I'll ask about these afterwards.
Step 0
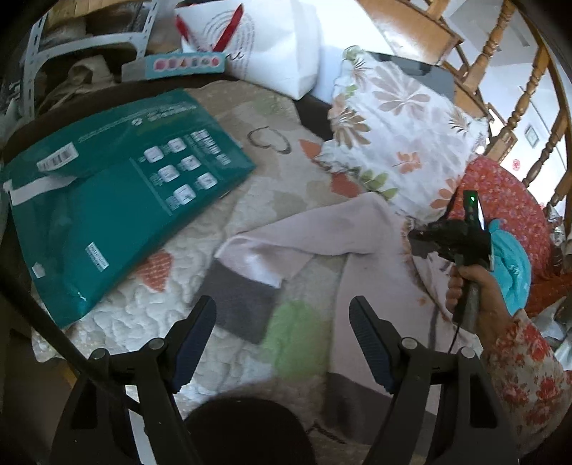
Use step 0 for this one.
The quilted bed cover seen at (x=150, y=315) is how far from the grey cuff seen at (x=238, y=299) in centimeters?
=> 9.5
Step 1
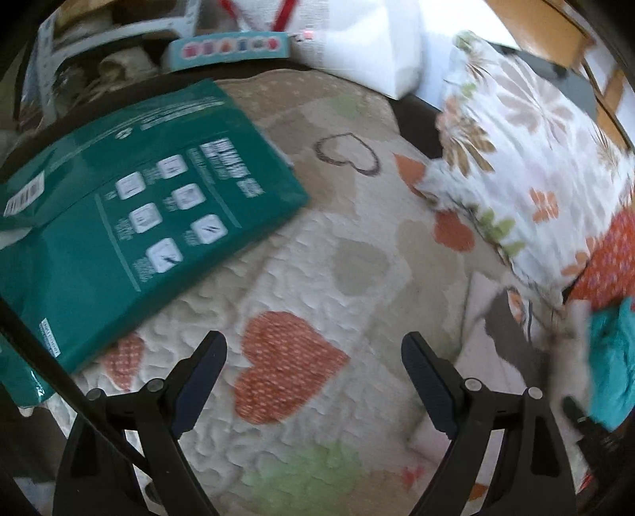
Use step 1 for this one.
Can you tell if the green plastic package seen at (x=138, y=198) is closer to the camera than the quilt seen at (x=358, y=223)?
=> Yes
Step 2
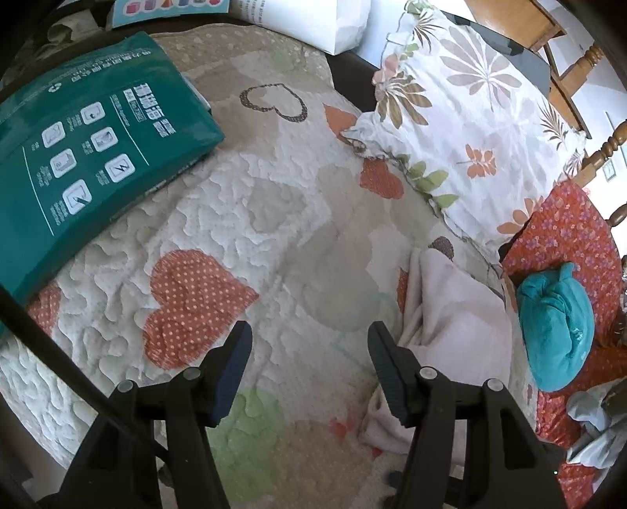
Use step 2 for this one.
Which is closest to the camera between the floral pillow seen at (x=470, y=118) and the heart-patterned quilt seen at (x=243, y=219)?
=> heart-patterned quilt
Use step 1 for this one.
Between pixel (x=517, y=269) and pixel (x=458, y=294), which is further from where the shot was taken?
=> pixel (x=517, y=269)
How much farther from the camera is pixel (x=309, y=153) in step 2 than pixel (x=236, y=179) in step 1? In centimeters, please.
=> 9.2
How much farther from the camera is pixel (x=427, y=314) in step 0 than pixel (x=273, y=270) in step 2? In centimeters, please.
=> 14.1
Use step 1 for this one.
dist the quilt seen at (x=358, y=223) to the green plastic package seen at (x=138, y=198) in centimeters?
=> 22.2
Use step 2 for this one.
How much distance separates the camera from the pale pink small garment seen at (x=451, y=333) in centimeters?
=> 21.2
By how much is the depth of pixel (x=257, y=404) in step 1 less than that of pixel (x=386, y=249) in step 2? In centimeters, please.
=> 13.5
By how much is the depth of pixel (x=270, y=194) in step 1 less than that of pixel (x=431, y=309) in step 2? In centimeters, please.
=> 4.4
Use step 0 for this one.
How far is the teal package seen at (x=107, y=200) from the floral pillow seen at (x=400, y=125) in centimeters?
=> 60.7
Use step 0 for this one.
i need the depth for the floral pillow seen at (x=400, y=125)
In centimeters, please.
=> 44.7
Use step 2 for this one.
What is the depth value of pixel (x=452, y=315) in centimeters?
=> 23.8
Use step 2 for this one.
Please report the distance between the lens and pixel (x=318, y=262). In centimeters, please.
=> 23.1
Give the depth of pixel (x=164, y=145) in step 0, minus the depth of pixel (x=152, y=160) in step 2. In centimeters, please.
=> 8.5
